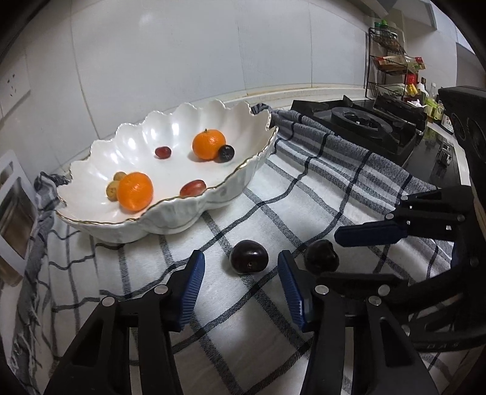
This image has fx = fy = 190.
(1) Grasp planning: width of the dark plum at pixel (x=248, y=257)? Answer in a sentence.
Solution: To fit around the dark plum at pixel (x=248, y=257), the fingers should spread 0.029 metres.
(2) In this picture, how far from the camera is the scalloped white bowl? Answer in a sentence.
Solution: The camera depth at the scalloped white bowl is 0.159 metres.
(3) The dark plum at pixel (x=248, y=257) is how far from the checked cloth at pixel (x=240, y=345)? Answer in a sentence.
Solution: The distance from the checked cloth at pixel (x=240, y=345) to the dark plum at pixel (x=248, y=257) is 0.065 metres.
